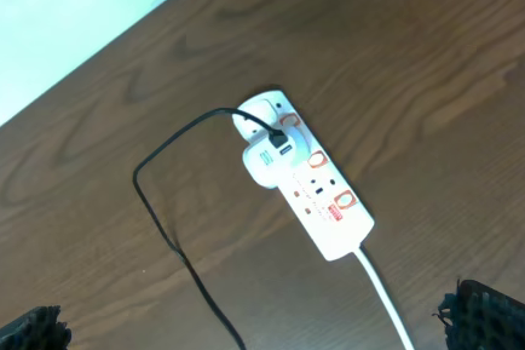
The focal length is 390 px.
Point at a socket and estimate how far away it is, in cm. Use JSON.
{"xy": [323, 201], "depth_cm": 42.2}
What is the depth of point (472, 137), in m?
0.414
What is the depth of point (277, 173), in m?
0.411
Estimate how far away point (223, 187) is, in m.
0.481
